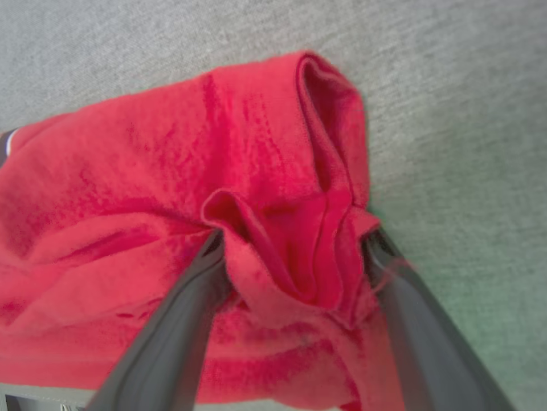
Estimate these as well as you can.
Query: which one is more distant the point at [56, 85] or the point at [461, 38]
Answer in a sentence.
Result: Of the point at [56, 85] and the point at [461, 38], the more distant from the viewpoint is the point at [56, 85].
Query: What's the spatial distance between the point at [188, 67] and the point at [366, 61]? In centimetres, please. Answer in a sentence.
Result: Measured in 3D, the distance from the point at [188, 67] to the point at [366, 61] is 6.1 cm.
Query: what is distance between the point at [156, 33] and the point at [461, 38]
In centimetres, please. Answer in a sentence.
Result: The straight-line distance between the point at [156, 33] and the point at [461, 38] is 10.0 cm.
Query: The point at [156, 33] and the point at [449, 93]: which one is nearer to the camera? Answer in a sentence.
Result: From the camera's viewpoint, the closer of the point at [156, 33] and the point at [449, 93] is the point at [449, 93].
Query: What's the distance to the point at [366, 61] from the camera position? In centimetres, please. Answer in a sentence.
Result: Looking through the camera, the point at [366, 61] is about 7.8 cm away.
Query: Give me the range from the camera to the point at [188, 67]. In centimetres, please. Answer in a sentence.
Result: The camera sees the point at [188, 67] at a depth of 10.0 cm.
